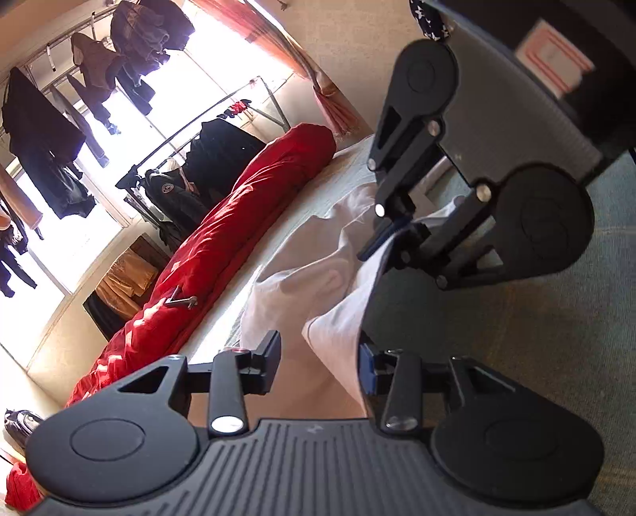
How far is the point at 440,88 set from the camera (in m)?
0.112

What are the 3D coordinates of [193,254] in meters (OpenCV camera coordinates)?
(-0.342, -0.039, 0.788)

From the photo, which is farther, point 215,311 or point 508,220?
point 215,311

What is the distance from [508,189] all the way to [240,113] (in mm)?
2933

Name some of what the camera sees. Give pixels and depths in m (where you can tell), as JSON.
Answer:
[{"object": "white garment", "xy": [338, 278], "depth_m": 0.194}, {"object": "long red duvet", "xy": [223, 242], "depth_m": 0.772}, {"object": "rack", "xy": [58, 81]}]

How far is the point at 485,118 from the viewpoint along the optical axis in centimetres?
9.9

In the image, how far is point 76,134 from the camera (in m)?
1.012

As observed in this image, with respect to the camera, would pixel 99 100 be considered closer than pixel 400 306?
No

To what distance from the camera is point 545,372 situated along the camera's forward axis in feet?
0.388

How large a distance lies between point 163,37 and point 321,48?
104.9cm

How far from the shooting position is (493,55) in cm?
8.3

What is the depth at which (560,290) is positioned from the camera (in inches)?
5.55

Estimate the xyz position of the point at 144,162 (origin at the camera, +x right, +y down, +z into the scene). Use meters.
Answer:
(-1.081, -0.675, 1.571)

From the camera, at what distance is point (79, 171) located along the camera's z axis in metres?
1.681

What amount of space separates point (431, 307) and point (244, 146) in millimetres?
1836

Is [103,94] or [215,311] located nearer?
[215,311]

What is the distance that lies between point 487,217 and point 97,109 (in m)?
2.333

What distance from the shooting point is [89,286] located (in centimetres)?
183.1
